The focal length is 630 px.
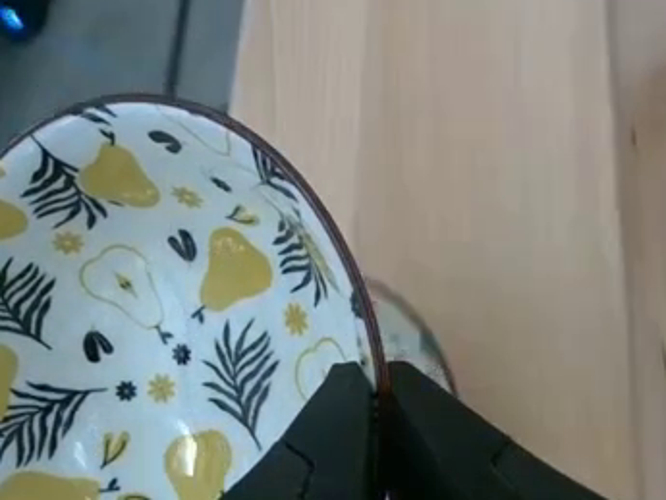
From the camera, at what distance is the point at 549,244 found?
0.222 m

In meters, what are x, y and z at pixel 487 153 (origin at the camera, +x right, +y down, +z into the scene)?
(0.061, -0.038, 0.250)

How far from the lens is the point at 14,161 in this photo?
0.142m

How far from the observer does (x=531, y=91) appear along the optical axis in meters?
0.247

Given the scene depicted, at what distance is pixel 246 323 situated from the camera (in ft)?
0.476

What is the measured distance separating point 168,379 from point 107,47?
3022 mm

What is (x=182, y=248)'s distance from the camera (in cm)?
14.9

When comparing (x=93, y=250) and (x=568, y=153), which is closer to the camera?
(x=93, y=250)

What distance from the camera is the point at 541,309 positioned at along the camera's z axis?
0.215m

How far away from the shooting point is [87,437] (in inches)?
6.11

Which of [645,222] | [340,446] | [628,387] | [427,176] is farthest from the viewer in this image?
[645,222]

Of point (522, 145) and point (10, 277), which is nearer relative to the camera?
point (10, 277)

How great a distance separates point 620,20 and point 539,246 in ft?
0.825

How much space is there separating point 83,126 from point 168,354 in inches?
2.29

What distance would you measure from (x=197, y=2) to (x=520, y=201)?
250.3cm

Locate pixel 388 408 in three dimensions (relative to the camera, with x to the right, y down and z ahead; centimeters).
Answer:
(0.8, 2.3, 9.0)

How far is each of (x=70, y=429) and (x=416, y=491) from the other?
0.110 metres

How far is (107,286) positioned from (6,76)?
3.960 m

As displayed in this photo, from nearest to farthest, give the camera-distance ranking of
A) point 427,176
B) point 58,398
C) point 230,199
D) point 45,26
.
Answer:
point 230,199 → point 58,398 → point 427,176 → point 45,26

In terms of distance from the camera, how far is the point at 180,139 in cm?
13.0

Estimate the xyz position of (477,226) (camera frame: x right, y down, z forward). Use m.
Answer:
(0.055, -0.009, 0.242)

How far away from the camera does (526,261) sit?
225 millimetres
